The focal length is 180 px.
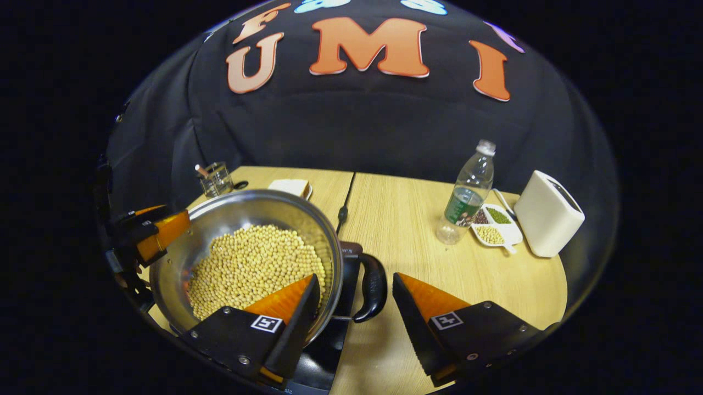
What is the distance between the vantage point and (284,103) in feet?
1.538

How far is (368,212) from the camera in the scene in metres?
0.416

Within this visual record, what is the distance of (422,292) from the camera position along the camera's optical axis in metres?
0.108

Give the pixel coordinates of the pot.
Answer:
(247, 258)

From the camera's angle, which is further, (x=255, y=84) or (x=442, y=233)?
(x=255, y=84)

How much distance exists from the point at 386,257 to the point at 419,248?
7.2 centimetres

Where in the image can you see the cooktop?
[329, 345]

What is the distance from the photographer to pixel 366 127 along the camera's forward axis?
0.510 meters

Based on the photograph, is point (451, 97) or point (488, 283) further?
point (451, 97)

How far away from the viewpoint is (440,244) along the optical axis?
12.93 inches

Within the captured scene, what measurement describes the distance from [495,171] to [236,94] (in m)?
1.096

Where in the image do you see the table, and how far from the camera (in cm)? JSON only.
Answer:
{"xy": [417, 219], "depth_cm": 39.5}

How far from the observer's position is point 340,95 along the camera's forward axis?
0.436 m

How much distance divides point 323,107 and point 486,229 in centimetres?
59.3

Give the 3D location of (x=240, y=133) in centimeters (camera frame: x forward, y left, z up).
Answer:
(55.2, 45.1, 31.2)

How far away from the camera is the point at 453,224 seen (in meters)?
0.297

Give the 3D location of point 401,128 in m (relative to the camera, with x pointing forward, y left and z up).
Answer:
(0.506, -0.157, 0.268)

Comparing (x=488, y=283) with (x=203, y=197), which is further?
(x=203, y=197)

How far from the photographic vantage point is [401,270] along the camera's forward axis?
0.930ft
